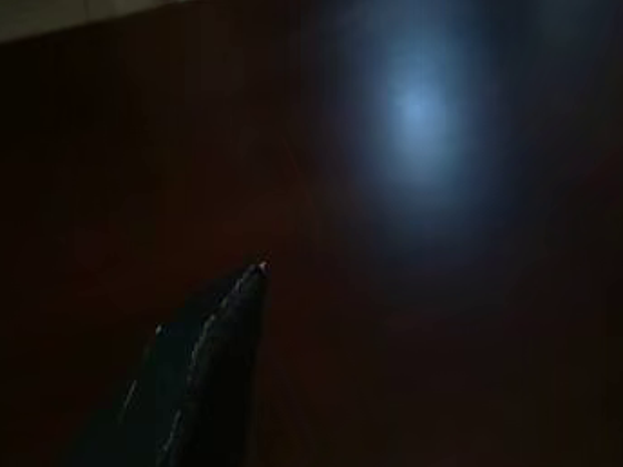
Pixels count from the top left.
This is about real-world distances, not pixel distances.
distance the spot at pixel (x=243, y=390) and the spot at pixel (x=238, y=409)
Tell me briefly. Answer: I'd say 0.4cm.
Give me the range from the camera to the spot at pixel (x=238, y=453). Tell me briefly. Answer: 9.4cm from the camera.
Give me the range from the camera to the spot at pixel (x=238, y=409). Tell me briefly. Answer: It's 9.5cm away.
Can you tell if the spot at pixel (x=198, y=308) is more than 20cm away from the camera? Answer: no
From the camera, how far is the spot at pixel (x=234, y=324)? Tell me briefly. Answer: The depth is 9.5cm.
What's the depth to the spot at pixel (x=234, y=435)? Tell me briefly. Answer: 9.2cm.
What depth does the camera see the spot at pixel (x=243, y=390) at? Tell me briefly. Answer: Approximately 9.8cm.
